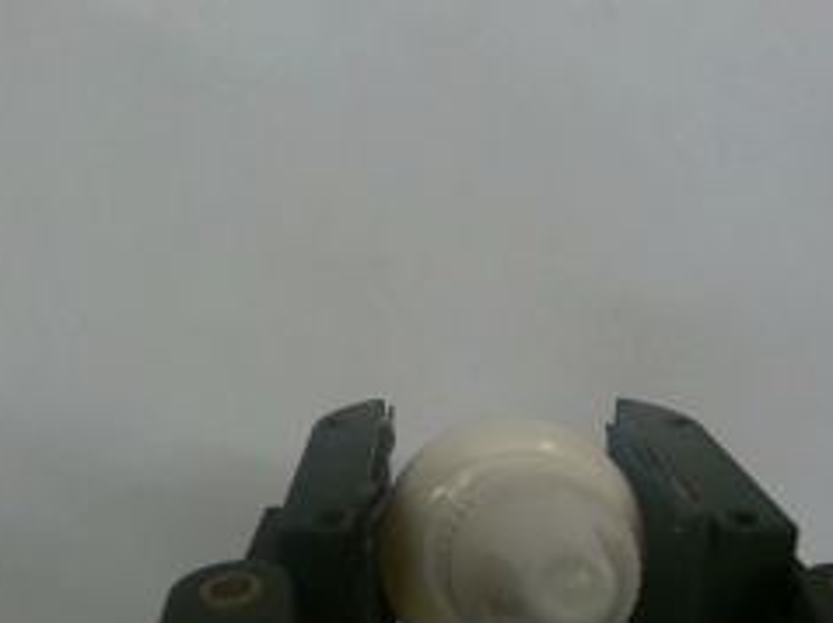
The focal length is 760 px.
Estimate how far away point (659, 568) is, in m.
0.085
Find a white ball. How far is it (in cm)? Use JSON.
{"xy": [509, 547], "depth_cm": 7.9}
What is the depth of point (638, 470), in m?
0.094
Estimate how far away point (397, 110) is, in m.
0.179
